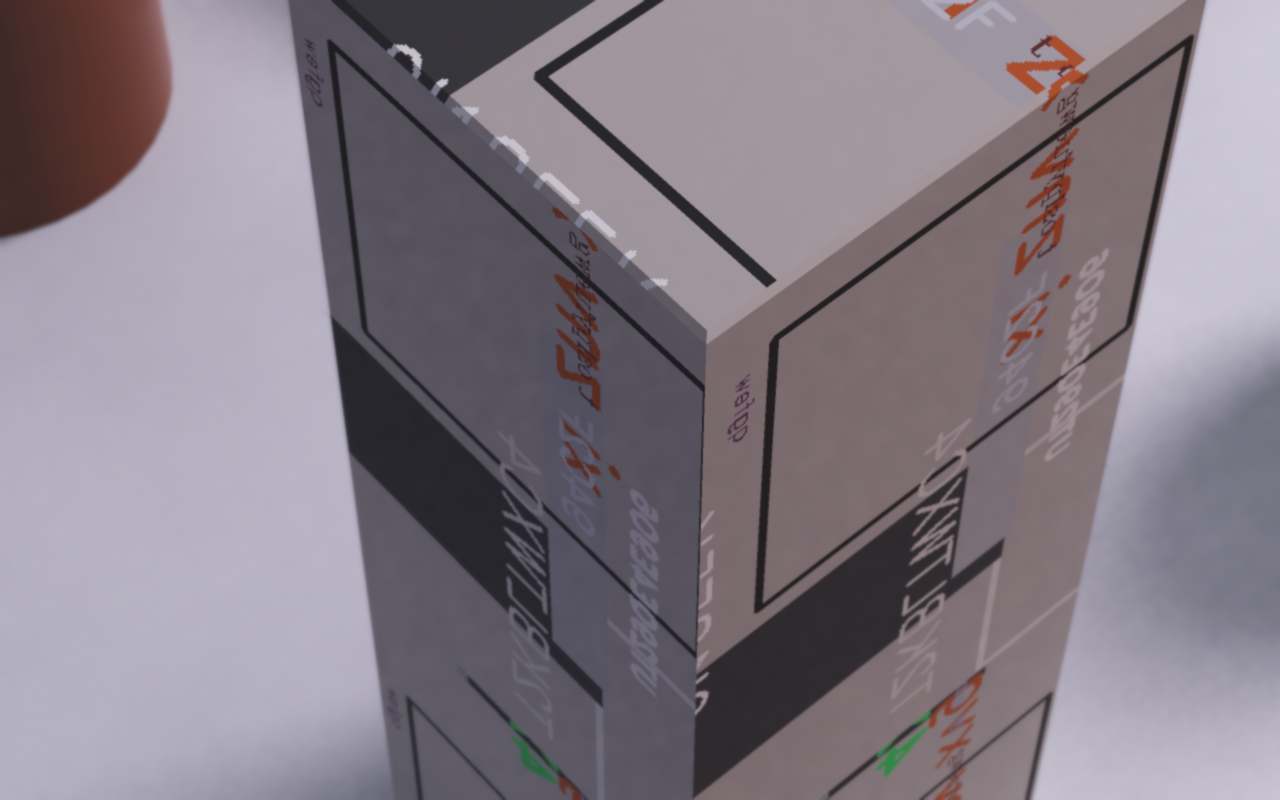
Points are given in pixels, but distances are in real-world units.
Going straight from the point at (1119, 468) to the point at (1018, 130) covers 8.8 inches.
The point at (1238, 468) lies at roughly 21.5 inches from the camera.
The distance from the camera to the point at (503, 502) is 15.1 inches.
The range from the camera to the point at (1172, 359) is 22.0 inches.
Comparing the point at (1018, 130) with the point at (1119, 667), the object at greater depth is the point at (1119, 667).
